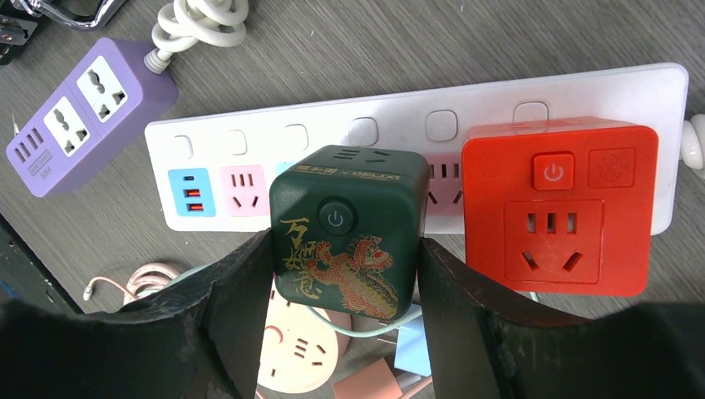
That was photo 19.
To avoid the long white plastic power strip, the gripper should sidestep right.
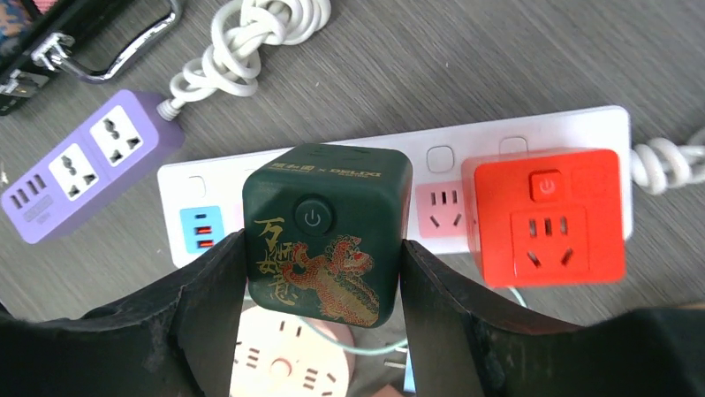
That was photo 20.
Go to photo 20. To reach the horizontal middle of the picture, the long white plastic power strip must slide right.
